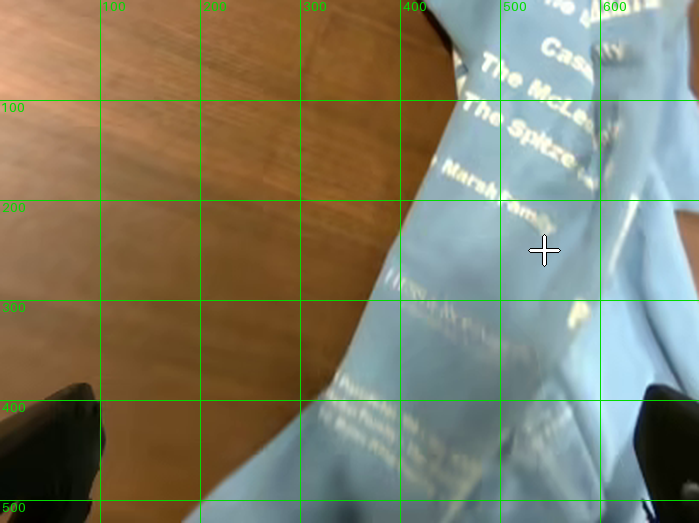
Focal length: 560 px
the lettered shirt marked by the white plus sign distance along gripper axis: 15.0 centimetres
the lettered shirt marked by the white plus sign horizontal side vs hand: right
